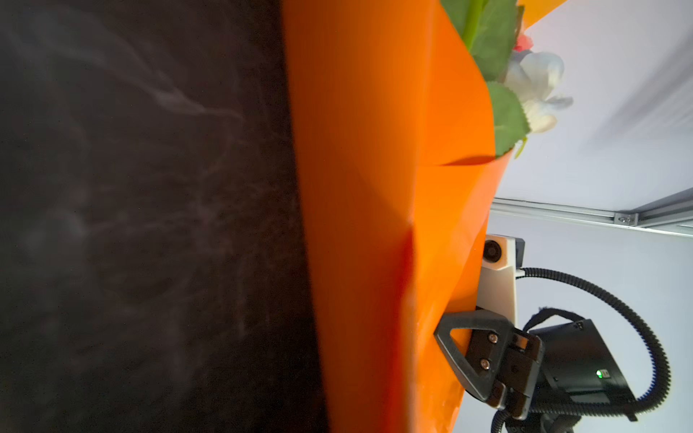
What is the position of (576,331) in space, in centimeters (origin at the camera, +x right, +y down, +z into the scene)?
(22.2, 10.9, 23.9)

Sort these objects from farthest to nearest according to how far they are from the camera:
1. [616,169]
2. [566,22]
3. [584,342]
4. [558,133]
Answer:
[616,169], [558,133], [584,342], [566,22]

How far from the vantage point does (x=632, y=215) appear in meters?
0.575

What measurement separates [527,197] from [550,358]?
0.529 m

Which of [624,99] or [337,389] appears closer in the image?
[337,389]

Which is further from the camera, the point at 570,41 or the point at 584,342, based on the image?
the point at 584,342

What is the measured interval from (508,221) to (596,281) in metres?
0.236

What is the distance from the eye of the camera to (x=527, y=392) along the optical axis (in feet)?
0.649

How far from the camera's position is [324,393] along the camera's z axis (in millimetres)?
72

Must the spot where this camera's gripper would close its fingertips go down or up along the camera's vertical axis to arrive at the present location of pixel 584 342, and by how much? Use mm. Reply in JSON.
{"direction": "down", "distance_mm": 65}

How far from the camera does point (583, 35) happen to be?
0.616 ft

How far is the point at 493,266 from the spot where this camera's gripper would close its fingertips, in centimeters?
20.6

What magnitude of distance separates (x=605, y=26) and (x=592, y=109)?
0.417ft

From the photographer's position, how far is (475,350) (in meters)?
0.211

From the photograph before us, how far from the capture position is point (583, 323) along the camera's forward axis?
0.785 feet

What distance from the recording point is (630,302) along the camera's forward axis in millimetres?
589

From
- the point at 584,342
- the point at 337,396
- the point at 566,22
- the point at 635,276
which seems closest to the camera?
the point at 337,396

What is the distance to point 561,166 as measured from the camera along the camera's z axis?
428mm

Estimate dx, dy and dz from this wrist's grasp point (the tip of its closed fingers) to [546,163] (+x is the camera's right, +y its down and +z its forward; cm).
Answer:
(34.7, -13.3, 33.6)

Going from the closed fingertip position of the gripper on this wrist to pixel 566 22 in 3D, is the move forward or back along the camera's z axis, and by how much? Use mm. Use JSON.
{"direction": "forward", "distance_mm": 85}

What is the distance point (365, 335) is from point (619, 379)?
1.043 feet

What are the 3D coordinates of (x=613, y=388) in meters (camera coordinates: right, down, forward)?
(0.250, 0.156, 0.231)

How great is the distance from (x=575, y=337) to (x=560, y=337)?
0.011m

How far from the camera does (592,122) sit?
29.6 cm

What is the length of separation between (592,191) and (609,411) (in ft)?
1.465

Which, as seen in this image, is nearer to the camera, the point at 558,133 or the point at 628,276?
the point at 558,133

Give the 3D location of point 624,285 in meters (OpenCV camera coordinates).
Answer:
(0.673, 0.167, 0.596)
